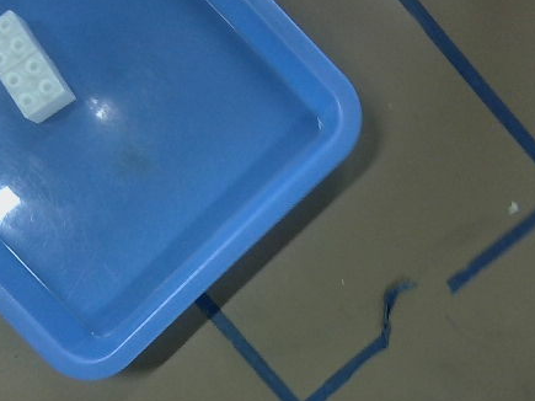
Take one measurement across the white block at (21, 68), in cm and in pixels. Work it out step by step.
True size ≈ 3.4 cm
Opposite edges: (2, 81), (45, 52)
Size in the image = sqrt((45 - 2)^2 + (81 - 52)^2) = 52 px
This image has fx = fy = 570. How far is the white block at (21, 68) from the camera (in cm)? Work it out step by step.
Depth = focal length * true size / size in the image = 570 * 3.4 / 52 = 37.3 cm
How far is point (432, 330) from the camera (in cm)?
39.2
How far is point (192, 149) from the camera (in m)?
0.391
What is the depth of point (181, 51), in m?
0.388
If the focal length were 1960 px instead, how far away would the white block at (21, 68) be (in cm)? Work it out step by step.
Depth = focal length * true size / size in the image = 1960 * 3.4 / 52 = 128.2 cm
